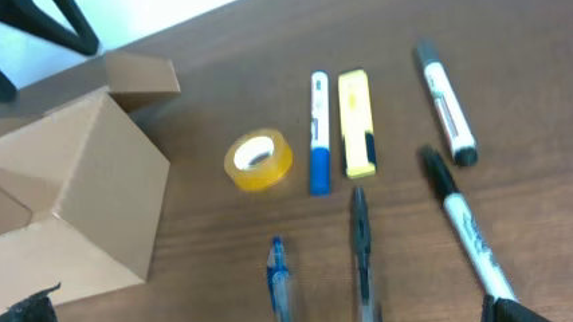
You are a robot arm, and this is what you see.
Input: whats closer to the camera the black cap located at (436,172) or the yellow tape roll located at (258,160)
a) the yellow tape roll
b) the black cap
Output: b)
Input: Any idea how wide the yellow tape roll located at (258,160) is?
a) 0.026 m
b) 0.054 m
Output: b)
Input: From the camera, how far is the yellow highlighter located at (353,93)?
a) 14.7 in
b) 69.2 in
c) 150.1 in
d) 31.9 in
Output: a)
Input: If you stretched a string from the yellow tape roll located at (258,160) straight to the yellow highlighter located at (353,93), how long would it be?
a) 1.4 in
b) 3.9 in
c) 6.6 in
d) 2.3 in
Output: b)
